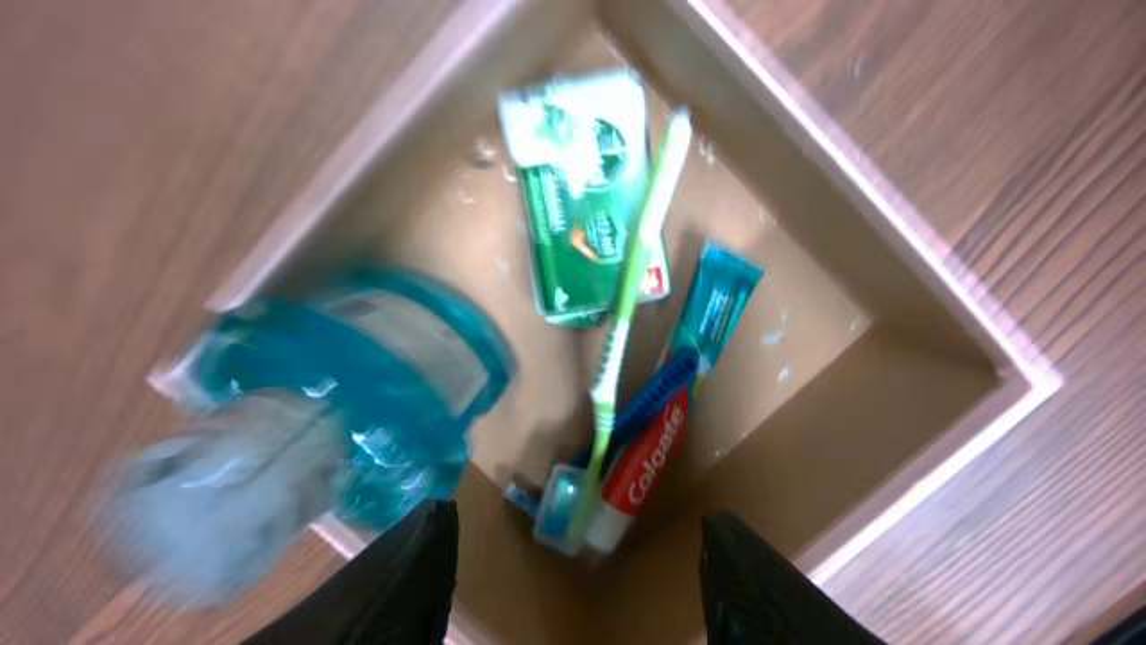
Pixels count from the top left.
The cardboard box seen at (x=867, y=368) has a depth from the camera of 244 millimeters.
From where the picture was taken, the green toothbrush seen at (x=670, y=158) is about 247 millimeters away.
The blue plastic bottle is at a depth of 173 millimeters.
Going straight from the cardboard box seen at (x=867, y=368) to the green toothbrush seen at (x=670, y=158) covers 121 millimeters.
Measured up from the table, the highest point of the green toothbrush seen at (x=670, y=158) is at 30 millimeters.
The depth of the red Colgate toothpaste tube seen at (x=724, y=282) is 252 millimeters.
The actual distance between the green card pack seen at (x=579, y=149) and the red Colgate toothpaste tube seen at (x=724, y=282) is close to 84 millimeters.
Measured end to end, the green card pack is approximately 95 millimeters.
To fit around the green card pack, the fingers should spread 48 millimeters.
